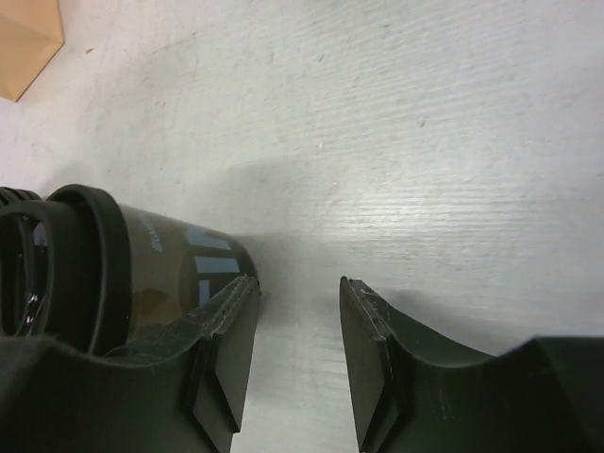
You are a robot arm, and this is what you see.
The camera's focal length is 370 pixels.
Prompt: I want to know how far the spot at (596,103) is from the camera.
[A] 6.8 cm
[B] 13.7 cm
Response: B

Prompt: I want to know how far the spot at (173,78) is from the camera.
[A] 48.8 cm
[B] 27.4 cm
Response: B

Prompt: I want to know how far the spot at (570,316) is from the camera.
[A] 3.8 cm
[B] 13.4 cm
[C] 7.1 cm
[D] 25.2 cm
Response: B

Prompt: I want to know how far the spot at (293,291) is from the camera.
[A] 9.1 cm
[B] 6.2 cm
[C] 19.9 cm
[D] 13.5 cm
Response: C

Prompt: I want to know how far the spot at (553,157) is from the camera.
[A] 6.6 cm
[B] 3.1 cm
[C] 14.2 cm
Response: C

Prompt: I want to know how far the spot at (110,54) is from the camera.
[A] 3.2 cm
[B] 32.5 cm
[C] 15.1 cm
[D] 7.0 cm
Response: B

